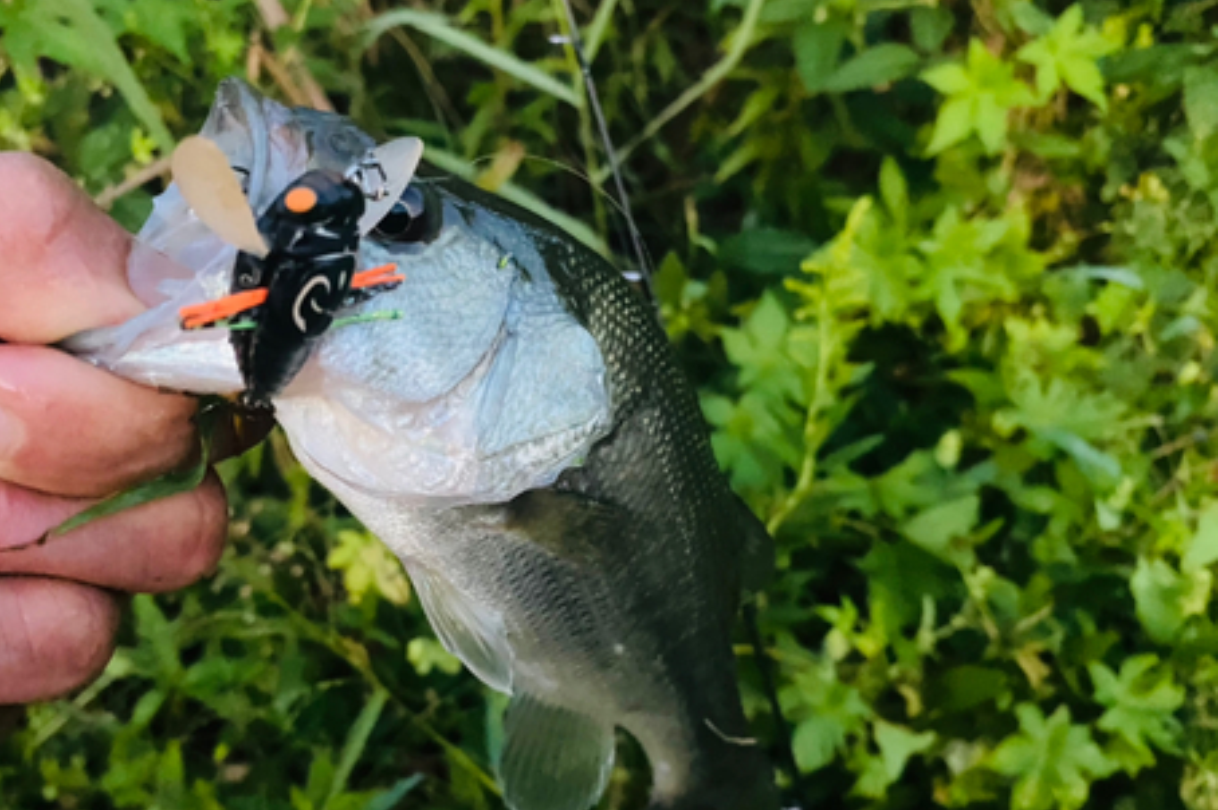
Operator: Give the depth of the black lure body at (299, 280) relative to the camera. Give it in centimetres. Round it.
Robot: Looks like 14 cm.
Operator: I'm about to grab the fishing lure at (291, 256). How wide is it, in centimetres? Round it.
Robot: roughly 3 cm
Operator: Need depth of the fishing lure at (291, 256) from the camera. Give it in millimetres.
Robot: 138 mm, roughly.
